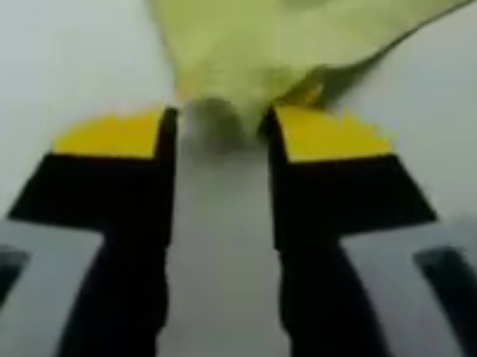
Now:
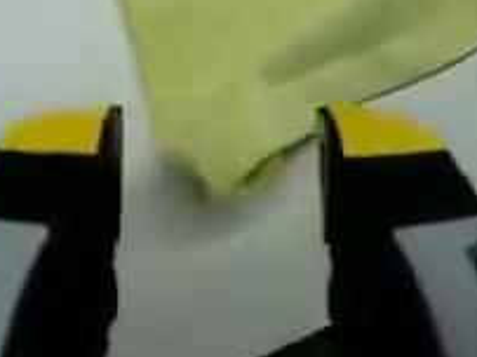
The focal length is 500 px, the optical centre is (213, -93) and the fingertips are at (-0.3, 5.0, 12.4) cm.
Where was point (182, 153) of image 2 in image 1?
[209, 100]
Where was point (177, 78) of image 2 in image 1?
[192, 24]
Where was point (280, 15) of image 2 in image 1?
out of view
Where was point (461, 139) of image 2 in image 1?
out of view
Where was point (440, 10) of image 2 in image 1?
out of view
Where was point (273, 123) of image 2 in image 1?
[304, 56]
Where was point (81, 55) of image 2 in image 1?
[88, 14]
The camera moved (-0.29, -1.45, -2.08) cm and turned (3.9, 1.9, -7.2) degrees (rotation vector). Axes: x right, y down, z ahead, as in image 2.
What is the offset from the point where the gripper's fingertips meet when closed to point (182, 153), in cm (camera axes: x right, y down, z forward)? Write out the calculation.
Match in image 1: (209, 100)
Lens distortion: too large to triangulate
Depth ≈ 16.6 cm
Right of the camera ≈ -1.1 cm
Down from the camera ≈ 9.0 cm
Offset = (right, down, depth) − fingertips = (-1.1, 9.0, 16.6) − (-0.3, 5.0, 12.4) = (-0.8, 4.0, 4.2) cm
Between the fingers? no
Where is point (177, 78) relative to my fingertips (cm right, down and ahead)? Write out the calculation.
Match in image 1: (192, 24)
Lens distortion: too large to triangulate
Depth ≈ 18.5 cm
Right of the camera ≈ -1.4 cm
Down from the camera ≈ 6.6 cm
Offset = (right, down, depth) − fingertips = (-1.4, 6.6, 18.5) − (-0.3, 5.0, 12.4) = (-1.1, 1.6, 6.1) cm
Between the fingers? no
